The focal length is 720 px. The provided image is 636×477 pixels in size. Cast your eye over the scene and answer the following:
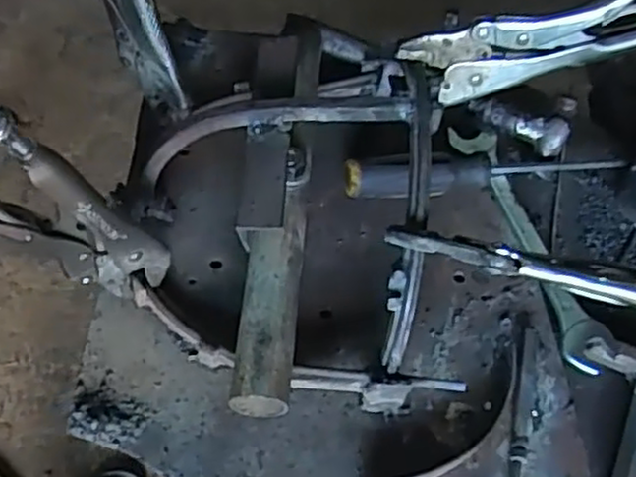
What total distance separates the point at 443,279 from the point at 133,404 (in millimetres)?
212

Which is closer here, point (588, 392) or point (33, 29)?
point (588, 392)

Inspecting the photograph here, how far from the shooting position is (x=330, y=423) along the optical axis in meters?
0.418

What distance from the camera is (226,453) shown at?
402mm

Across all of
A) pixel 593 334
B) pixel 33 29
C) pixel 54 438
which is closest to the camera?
pixel 593 334

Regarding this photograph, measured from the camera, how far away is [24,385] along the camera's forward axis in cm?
128.9

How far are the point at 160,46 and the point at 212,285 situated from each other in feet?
0.501

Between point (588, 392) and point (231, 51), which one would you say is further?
point (231, 51)

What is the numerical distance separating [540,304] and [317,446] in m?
0.181

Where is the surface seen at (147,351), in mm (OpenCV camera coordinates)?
(-101, 68, 432)

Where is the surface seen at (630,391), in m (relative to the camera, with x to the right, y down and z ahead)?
(0.206, 0.101, 0.463)

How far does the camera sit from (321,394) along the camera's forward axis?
0.424 meters

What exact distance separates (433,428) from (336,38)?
0.307 meters

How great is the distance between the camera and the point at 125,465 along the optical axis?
3.933 ft

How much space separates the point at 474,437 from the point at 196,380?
0.168 m

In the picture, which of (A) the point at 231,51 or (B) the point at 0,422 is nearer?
(A) the point at 231,51

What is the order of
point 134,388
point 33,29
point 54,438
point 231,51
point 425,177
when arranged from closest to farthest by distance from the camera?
point 425,177, point 134,388, point 231,51, point 54,438, point 33,29

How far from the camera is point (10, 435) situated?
1.235m

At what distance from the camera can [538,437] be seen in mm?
423

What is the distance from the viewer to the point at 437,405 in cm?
42.9

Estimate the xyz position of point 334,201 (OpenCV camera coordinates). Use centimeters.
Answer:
(1.2, -2.6, 51.0)

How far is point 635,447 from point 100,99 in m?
1.526

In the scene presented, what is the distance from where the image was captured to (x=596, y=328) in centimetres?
46.3
